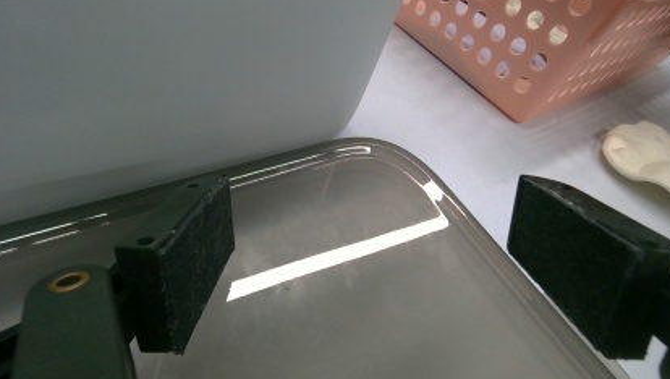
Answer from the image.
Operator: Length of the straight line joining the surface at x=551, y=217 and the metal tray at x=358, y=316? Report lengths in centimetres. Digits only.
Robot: 6.7
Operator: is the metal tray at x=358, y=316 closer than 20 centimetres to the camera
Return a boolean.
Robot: true
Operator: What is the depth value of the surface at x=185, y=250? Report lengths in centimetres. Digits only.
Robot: 6.6
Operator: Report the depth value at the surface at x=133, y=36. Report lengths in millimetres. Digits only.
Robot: 79
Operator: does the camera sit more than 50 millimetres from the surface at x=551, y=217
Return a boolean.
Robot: true
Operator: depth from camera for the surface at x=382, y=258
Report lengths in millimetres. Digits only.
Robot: 134
